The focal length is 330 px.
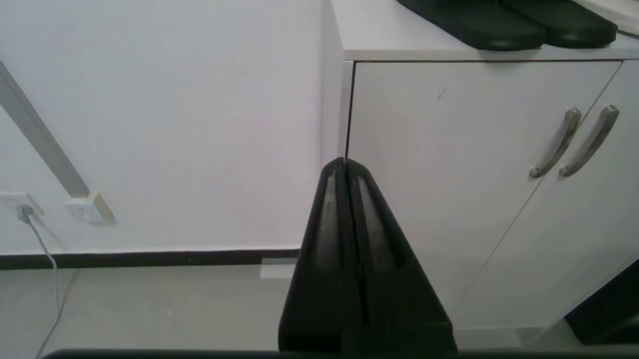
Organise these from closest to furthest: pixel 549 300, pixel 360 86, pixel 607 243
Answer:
pixel 360 86 → pixel 607 243 → pixel 549 300

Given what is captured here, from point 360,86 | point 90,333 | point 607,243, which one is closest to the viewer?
point 360,86

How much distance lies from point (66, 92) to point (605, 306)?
4.495 feet

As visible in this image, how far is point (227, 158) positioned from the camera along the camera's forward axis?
0.751 meters

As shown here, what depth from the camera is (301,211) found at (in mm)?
888

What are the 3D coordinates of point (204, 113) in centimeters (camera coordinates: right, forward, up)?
(-22.9, 66.8, 14.7)

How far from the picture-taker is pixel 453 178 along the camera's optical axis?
413 mm

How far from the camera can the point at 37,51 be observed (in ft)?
1.878

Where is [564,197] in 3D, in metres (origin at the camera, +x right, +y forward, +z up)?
(0.363, 0.460, -0.020)

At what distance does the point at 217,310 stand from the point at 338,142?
781mm

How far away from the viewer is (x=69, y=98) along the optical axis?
2.079 feet

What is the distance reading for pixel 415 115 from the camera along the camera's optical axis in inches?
13.48

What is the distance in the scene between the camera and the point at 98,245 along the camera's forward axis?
0.955 m

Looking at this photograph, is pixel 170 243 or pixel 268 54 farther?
pixel 170 243

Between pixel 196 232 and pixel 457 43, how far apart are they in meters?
0.836

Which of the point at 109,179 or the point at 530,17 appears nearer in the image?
the point at 530,17

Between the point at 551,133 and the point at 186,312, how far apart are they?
3.155ft

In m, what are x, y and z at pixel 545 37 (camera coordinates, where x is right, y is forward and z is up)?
(0.218, 0.299, 0.139)

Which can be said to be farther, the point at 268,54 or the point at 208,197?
the point at 208,197

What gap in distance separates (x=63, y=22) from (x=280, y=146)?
0.438 meters

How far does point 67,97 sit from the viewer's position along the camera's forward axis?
2.073 feet

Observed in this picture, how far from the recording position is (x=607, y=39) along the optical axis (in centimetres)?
30.4

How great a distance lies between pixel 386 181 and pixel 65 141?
0.705 m
